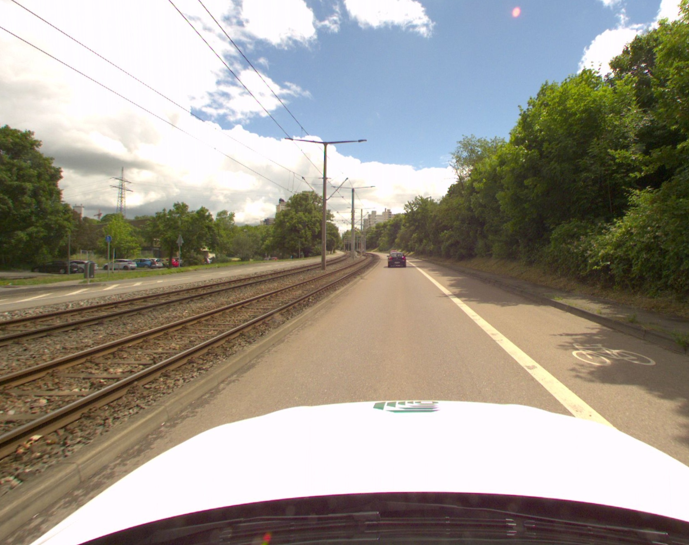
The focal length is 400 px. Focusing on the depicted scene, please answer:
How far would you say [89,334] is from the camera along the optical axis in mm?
8648

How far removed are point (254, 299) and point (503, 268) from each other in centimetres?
1515

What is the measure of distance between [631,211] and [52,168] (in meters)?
39.2

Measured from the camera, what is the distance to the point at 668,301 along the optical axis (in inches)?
317

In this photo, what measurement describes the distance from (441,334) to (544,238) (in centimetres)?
1445

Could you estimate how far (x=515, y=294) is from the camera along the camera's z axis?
13.3 m

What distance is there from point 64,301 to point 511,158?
16757 millimetres

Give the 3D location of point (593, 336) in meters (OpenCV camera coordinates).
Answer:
(4.36, 1.11, 6.50)

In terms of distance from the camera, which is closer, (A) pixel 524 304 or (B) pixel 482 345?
(B) pixel 482 345

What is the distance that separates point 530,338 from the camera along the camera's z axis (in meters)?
6.55

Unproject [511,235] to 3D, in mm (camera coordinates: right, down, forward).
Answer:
(9965, -2107, 22382)

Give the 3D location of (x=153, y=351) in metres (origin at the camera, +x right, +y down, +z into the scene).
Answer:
(-3.08, 1.26, 7.25)

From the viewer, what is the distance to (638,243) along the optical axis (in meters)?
8.66

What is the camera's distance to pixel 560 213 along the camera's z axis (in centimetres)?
1713

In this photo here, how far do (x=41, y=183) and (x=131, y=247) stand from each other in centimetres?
4926

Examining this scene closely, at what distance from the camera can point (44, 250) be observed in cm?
3512

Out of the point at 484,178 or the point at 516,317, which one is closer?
the point at 516,317

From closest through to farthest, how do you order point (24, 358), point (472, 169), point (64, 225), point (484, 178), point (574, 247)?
point (24, 358) < point (574, 247) < point (484, 178) < point (64, 225) < point (472, 169)

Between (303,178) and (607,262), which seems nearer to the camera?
(607,262)

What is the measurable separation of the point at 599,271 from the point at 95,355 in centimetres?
1259

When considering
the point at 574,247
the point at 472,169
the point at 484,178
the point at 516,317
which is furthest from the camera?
the point at 472,169

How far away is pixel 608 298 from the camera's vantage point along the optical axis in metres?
10.0

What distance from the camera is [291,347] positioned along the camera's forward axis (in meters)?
6.68
